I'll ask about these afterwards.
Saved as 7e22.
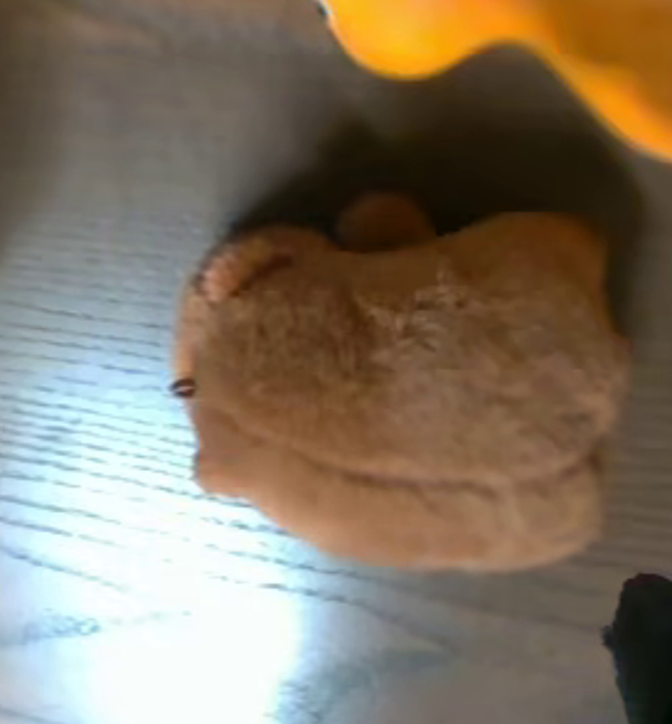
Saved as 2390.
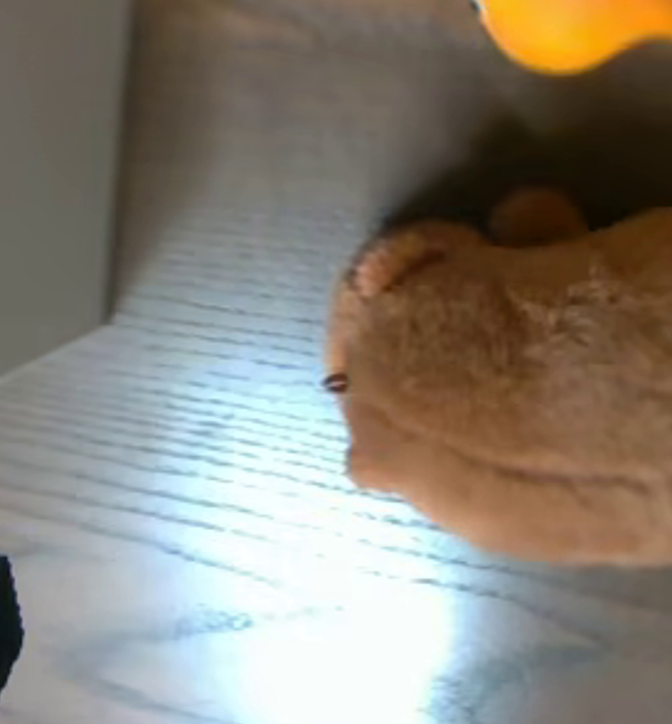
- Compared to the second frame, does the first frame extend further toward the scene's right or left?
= right
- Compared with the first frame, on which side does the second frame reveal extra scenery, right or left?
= left
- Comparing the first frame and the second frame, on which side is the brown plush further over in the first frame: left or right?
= left
